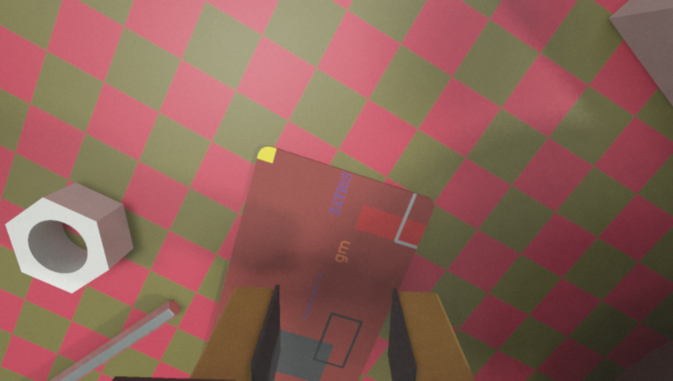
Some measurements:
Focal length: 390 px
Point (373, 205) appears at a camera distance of 11.5 cm.
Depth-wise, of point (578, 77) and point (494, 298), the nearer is point (578, 77).
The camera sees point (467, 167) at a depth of 11.1 cm.
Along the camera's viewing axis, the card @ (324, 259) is 12.1 cm out.
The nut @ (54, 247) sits 11.6 cm from the camera.
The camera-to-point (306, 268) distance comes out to 12.2 cm.
